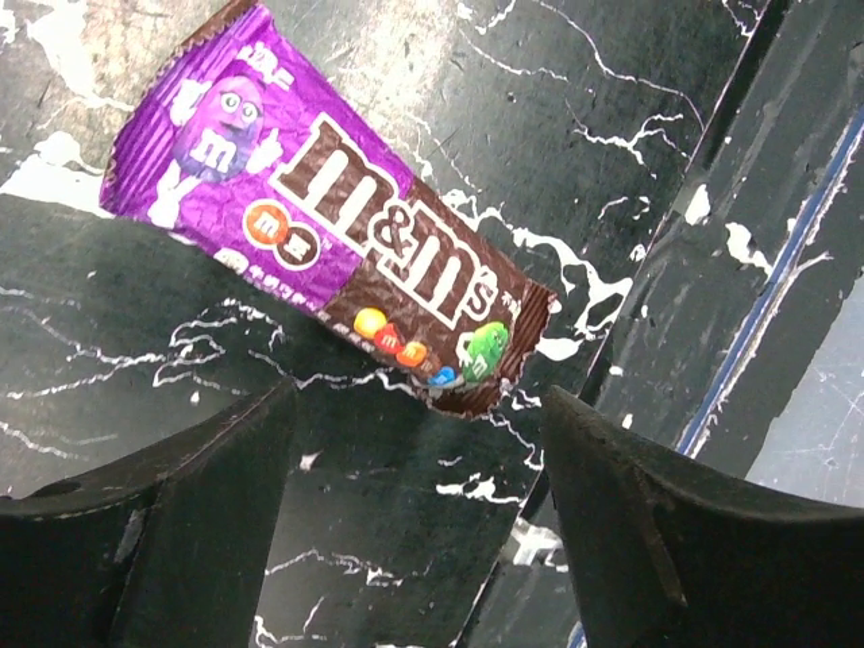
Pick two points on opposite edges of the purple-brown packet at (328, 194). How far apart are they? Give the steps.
Actual size ≈ 12.8 cm
Edges: (153, 88), (545, 326)
Size in the image = sqrt((545 - 153)^2 + (326 - 88)^2) = 459 px
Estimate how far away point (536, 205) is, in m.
0.177
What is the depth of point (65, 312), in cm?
13.7
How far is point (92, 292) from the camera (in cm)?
13.8
